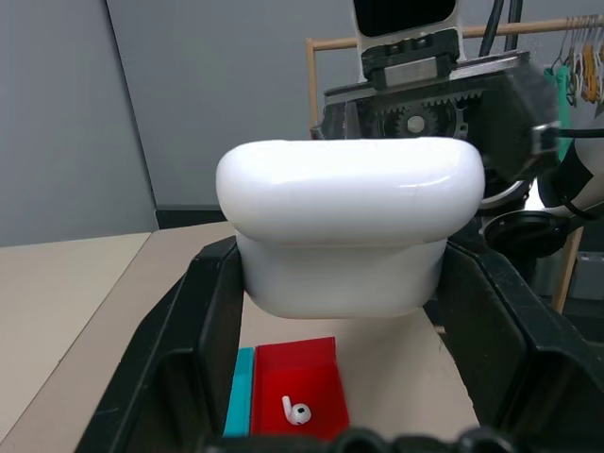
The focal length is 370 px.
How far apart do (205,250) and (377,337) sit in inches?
12.22

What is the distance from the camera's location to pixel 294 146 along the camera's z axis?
7.4 centimetres

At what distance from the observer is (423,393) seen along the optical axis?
29.8 cm

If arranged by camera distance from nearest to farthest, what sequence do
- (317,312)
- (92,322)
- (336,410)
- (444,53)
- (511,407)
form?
(511,407), (317,312), (444,53), (336,410), (92,322)

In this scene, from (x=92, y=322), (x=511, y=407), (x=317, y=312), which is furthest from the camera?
(x=92, y=322)

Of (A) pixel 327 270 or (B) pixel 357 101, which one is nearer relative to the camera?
(A) pixel 327 270

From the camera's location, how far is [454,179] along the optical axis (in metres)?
0.07

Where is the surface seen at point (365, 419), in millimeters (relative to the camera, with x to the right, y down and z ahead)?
(49, 148, 285)

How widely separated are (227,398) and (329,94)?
124 millimetres

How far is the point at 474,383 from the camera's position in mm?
72

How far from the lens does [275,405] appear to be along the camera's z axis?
304 mm

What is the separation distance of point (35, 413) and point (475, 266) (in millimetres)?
432

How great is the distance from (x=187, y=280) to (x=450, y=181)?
0.05m

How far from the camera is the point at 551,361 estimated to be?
58mm

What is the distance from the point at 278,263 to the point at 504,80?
0.09m

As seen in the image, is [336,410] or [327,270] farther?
[336,410]

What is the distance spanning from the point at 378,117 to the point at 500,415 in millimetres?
111

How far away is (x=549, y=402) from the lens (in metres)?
0.06

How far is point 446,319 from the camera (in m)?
0.09

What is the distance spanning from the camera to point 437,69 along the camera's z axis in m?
0.14

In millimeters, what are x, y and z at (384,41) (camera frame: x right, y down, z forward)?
(32, -73, 145)

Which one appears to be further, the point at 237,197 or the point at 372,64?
the point at 372,64

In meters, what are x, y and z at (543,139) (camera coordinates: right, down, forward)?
(0.061, -0.022, 0.093)
